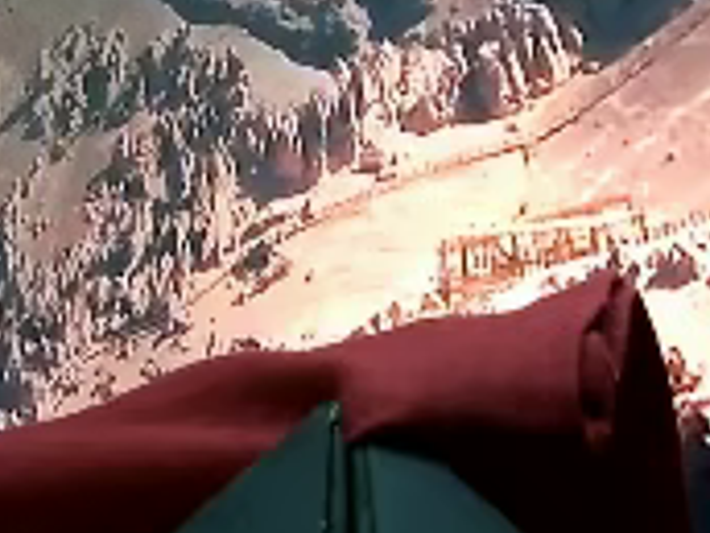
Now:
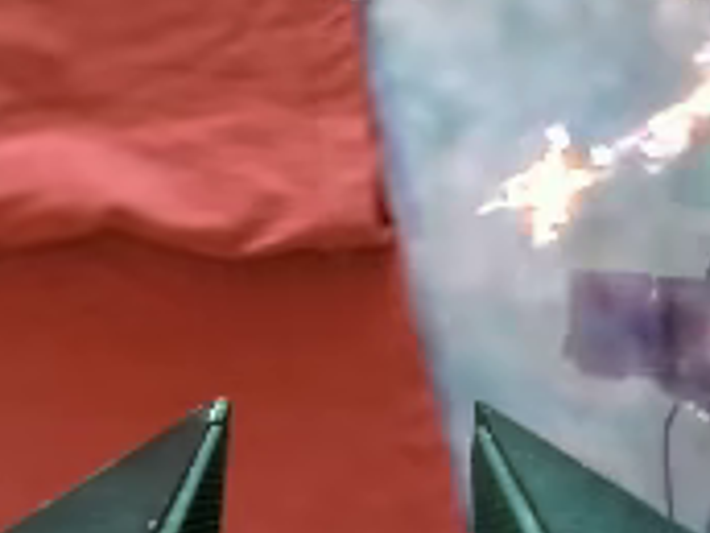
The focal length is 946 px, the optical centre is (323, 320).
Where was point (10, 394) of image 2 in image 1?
out of view
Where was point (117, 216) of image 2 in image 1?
out of view
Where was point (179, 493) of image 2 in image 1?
on the gripper
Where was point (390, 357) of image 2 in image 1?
out of view
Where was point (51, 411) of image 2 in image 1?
out of view
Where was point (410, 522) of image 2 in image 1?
out of view
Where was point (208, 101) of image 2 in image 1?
out of view
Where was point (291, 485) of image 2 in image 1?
out of view
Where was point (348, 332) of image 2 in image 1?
out of view
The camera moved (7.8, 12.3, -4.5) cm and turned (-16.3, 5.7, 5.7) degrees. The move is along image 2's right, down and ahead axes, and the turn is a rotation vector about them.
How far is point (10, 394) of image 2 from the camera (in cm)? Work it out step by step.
Same point in image 1: out of view, so can't triangulate
Estimated depth ≈ 37.6 cm
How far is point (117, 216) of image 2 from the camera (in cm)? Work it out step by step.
Same point in image 1: out of view, so can't triangulate
Estimated depth ≈ 34.5 cm
